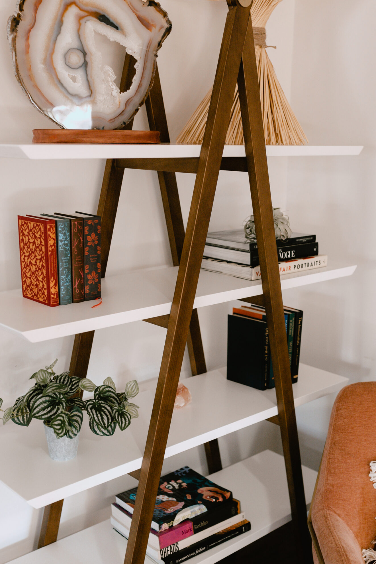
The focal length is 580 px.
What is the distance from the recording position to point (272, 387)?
163 cm

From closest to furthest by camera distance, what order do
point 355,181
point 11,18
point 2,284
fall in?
point 11,18, point 2,284, point 355,181

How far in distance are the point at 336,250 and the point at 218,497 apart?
88 centimetres

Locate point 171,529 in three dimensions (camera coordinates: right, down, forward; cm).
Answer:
(-4, 59, 140)

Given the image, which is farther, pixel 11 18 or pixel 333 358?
pixel 333 358

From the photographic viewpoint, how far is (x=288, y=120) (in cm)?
148

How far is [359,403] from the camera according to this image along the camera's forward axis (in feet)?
4.60

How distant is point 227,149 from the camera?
1251mm

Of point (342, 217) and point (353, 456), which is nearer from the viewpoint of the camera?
point (353, 456)

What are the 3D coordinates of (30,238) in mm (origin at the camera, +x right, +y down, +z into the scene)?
(-322, -88, 1170)

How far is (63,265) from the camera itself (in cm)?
115

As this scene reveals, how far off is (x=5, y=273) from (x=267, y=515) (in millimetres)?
954

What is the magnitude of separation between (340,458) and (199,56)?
1.14 meters

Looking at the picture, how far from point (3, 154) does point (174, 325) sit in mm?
466

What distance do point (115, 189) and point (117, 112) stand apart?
0.25 m

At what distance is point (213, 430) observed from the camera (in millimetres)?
1368

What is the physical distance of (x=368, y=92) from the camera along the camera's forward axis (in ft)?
5.76

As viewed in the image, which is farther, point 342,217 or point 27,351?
point 342,217

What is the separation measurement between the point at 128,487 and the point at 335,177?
1.16 metres

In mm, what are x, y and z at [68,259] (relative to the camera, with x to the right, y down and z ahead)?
(-239, -45, 1148)

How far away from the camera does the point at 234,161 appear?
4.36ft

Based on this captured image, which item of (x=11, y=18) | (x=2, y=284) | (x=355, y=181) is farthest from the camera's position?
(x=355, y=181)

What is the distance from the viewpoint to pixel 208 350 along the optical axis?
1.88 m
